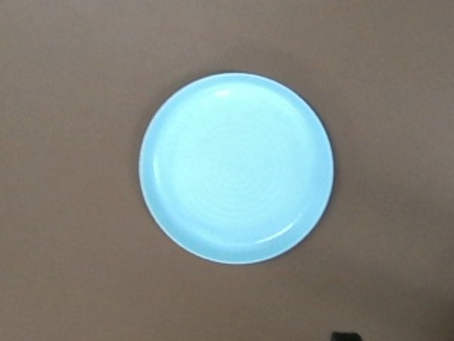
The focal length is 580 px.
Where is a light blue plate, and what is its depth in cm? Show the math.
Pixel: (235, 170)
Endpoints: (140, 168), (332, 168)
Size in the image = 332 - 140 = 192 px
Actual size ≈ 18.6 cm
Distance = focal length * actual size / size in the image = 580 * 18.6 / 192 = 56.2 cm
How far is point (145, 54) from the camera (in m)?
0.574
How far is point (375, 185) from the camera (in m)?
0.559
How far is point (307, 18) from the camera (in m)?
0.551
